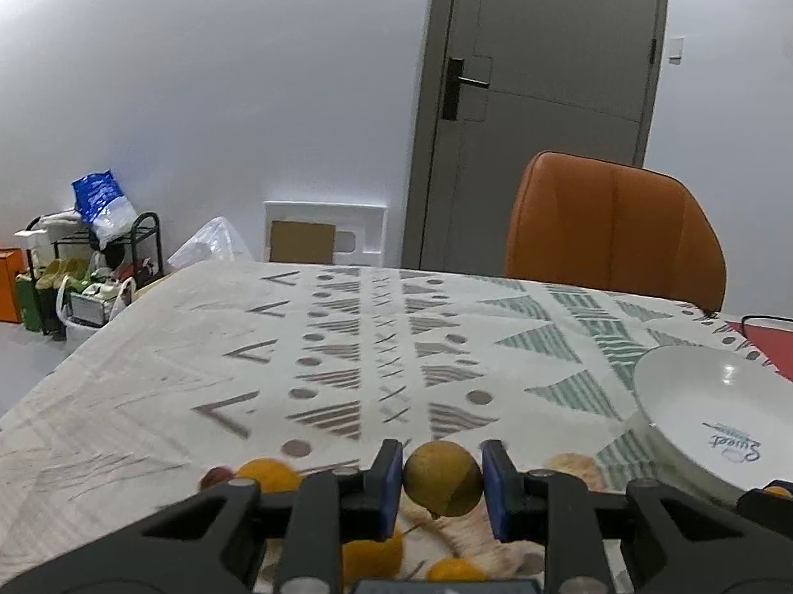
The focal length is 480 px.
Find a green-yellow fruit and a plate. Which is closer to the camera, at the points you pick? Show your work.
Green-yellow fruit: pixel (441, 472), depth ≈ 13.1 cm
Plate: pixel (735, 426), depth ≈ 34.5 cm
Depths: 13.1 < 34.5
Closer to the camera: green-yellow fruit
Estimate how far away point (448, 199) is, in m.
1.705
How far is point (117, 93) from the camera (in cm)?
135.4
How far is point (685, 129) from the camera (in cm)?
138.3
